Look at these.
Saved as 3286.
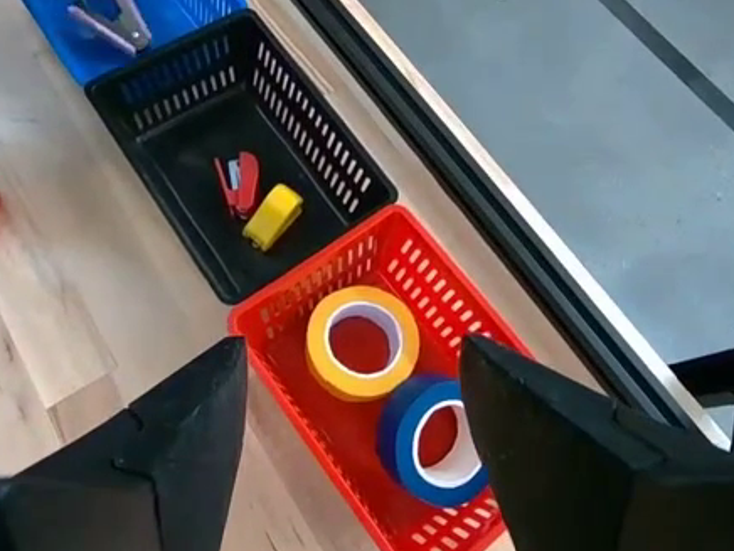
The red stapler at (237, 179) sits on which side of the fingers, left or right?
Left.

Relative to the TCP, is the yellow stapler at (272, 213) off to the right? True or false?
False.

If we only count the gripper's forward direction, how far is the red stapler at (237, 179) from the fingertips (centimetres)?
About 23.9 centimetres.

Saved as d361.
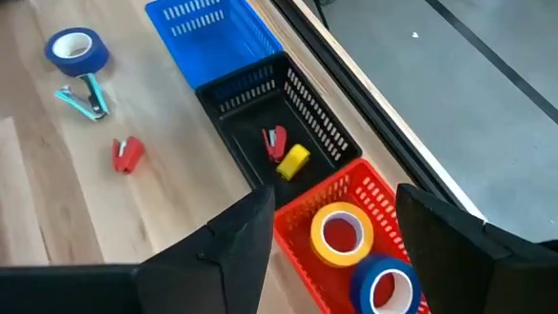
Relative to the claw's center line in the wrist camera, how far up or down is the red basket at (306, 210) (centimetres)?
Down: 11.4 centimetres.

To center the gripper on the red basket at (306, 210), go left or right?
Left.

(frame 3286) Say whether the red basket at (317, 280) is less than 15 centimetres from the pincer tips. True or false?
False.

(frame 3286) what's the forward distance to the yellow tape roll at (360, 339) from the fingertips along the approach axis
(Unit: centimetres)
About 18.7 centimetres.

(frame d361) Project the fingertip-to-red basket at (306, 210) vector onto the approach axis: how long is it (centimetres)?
About 16.5 centimetres.

